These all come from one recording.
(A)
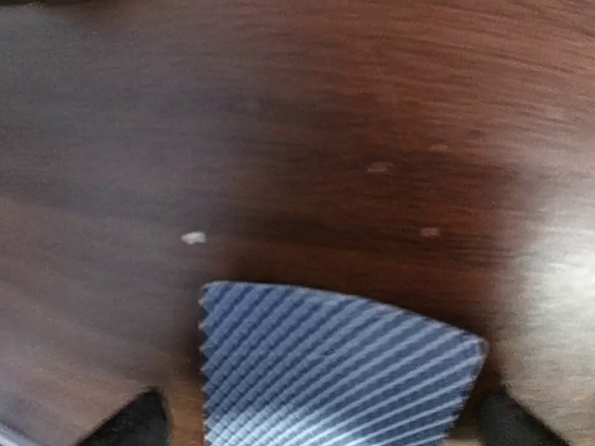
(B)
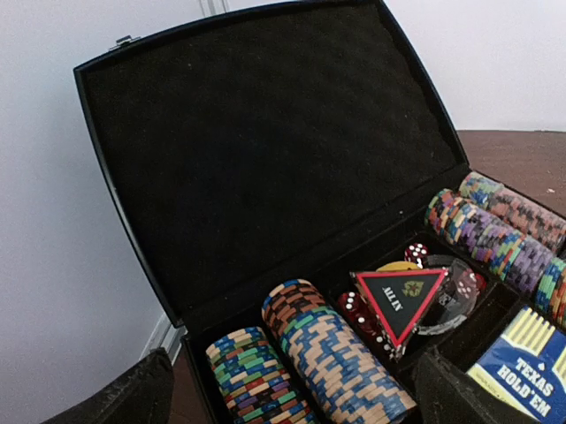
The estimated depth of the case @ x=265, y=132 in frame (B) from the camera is 212 mm.
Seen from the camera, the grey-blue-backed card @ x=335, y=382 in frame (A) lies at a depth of 88 mm.
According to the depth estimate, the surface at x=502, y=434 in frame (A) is 80 mm from the camera.
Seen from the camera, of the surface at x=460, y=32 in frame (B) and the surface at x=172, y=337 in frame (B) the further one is the surface at x=460, y=32 in frame (B).
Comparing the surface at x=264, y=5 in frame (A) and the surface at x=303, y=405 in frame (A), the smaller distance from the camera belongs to the surface at x=264, y=5 in frame (A).
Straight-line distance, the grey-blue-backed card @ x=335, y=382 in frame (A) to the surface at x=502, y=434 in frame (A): 42 mm.
